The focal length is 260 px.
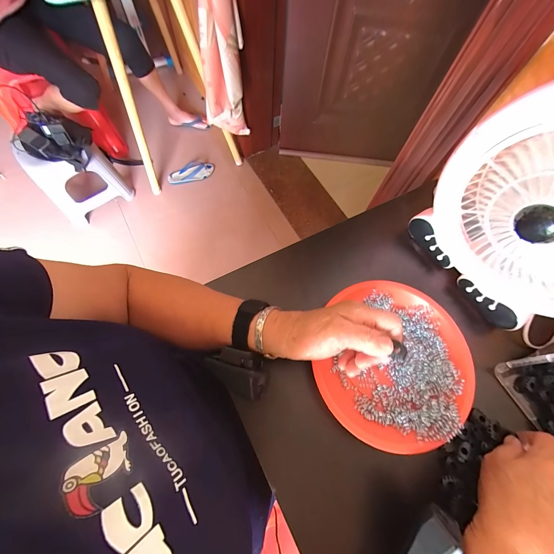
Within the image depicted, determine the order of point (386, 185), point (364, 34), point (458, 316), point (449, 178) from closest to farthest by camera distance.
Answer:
point (449, 178) < point (458, 316) < point (386, 185) < point (364, 34)

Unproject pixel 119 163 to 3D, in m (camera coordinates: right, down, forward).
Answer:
(-0.836, -0.603, 1.369)

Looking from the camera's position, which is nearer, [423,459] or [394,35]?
[423,459]

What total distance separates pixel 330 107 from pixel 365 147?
348 mm

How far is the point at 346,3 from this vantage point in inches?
32.84

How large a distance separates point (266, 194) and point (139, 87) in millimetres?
841

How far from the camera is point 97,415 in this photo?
176 millimetres

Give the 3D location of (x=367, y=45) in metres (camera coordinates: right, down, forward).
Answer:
(0.340, -0.864, 0.962)

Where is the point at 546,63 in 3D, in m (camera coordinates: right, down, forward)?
(0.321, -0.254, 0.307)

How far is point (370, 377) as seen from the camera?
325 millimetres

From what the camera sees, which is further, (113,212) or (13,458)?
(113,212)

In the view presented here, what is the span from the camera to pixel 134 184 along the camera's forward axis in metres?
1.367

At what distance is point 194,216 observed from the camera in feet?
4.692

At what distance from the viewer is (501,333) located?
37.3cm

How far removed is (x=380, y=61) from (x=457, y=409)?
4.094 feet

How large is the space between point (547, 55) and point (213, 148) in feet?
4.640

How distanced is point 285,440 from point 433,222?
0.372 m

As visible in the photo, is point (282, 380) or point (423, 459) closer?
point (423, 459)

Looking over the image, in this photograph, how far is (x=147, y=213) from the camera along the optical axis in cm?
139.9

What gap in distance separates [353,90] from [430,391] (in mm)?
1279

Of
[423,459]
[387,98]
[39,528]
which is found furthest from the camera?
[387,98]

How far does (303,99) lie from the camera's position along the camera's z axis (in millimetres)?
1270

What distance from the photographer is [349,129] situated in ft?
4.486
